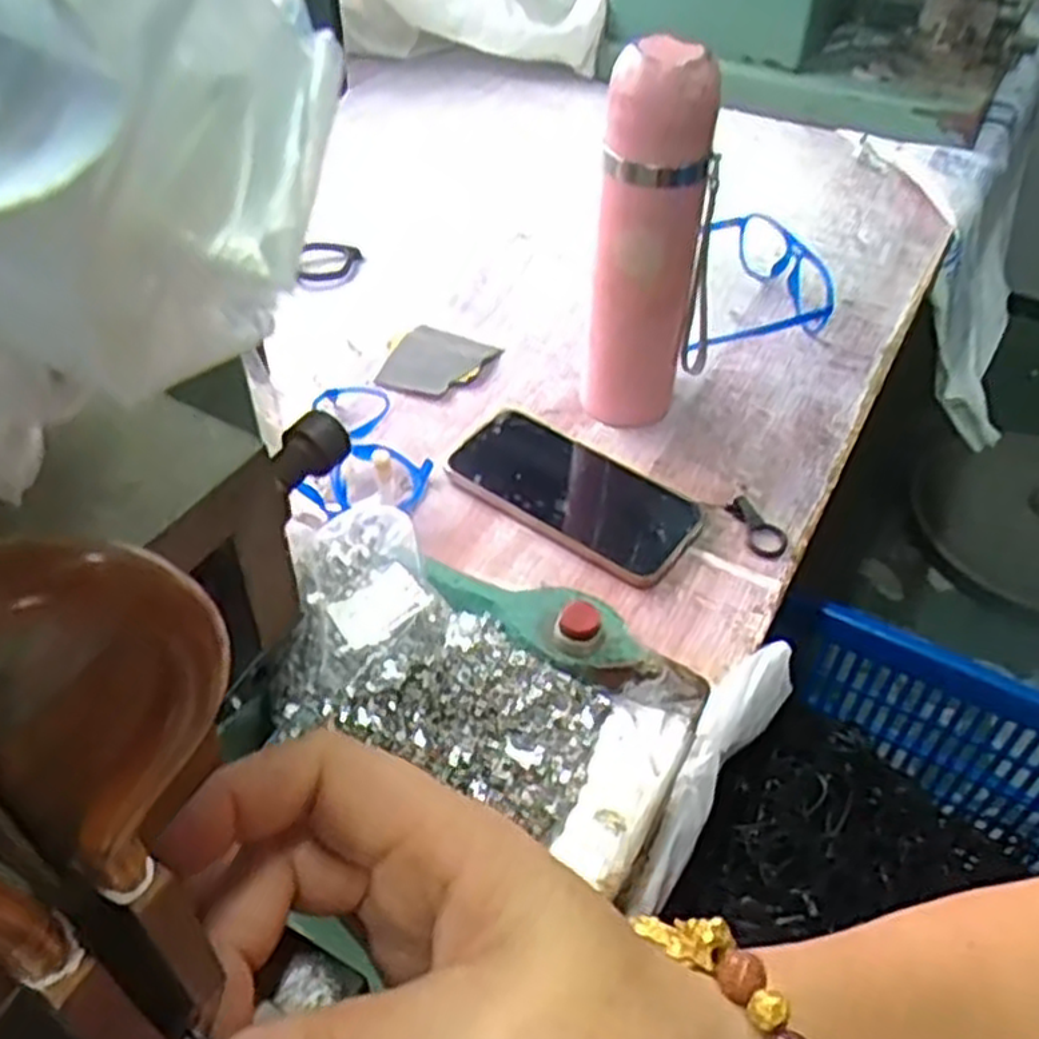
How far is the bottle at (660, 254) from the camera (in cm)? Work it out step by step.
Opposite edges: (668, 34), (635, 427)
Real size ≈ 24.2 cm
Size in pixels = √((668 − 635)² + (427 − 34)²) = 394 px
Focal length ≈ 920 px
Depth = focal length × real size ÷ size in pixels = 920 × 24.2 ÷ 394 = 56.5 cm
